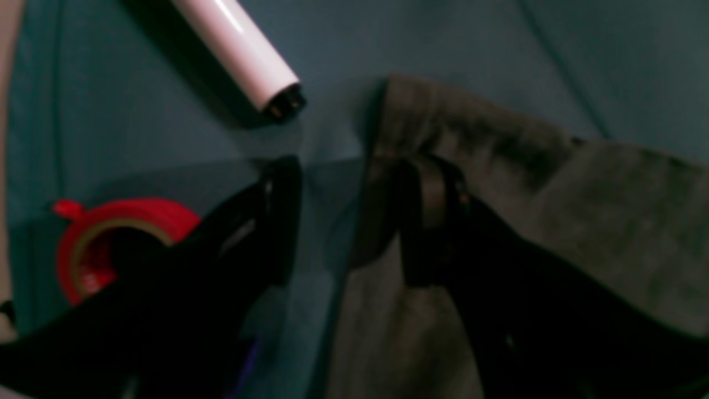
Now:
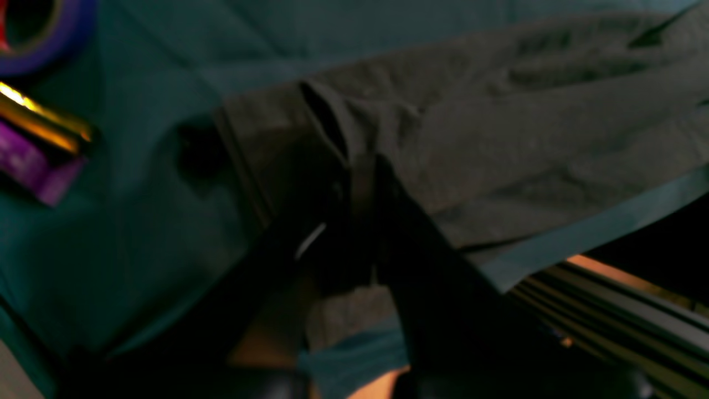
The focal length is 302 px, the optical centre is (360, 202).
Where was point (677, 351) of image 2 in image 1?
out of view
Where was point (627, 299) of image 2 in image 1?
out of view
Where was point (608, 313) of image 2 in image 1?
out of view
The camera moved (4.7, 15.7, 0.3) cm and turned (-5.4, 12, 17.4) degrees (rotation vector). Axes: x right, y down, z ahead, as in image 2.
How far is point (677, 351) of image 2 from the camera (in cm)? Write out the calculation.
In image 1: out of view, so can't triangulate
Depth by eye ≈ 24.0 cm
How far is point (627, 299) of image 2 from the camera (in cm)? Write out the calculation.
In image 1: out of view, so can't triangulate
Depth by eye ≈ 28.3 cm
